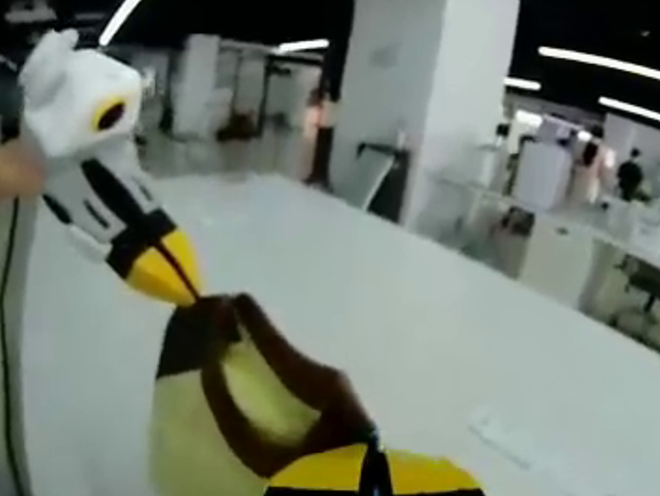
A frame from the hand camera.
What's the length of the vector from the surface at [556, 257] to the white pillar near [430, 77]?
Somewhere around 158.5 cm.
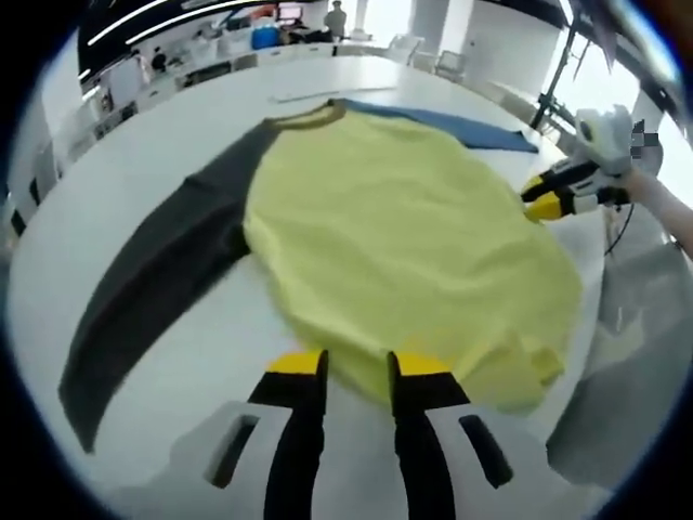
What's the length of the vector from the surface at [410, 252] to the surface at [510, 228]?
Somewhere around 12.7 cm.
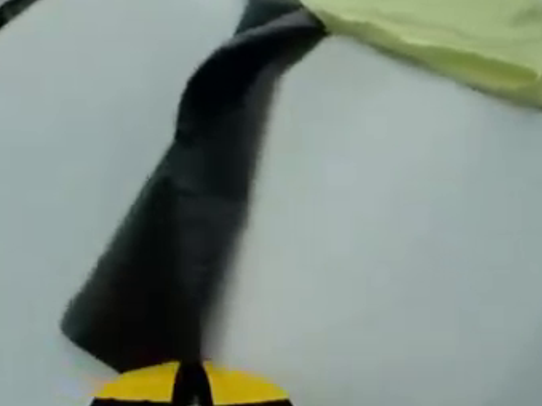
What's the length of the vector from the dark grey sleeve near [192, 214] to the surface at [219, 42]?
Somewhere around 16.9 cm.
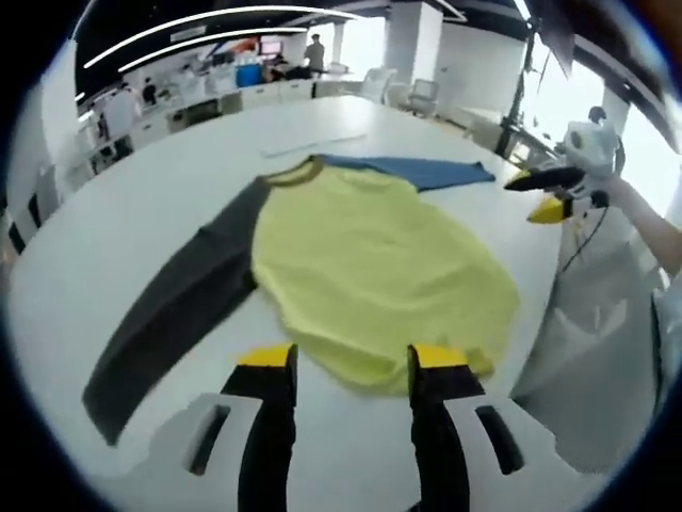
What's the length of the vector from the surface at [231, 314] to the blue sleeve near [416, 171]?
Somewhere around 42.2 cm.
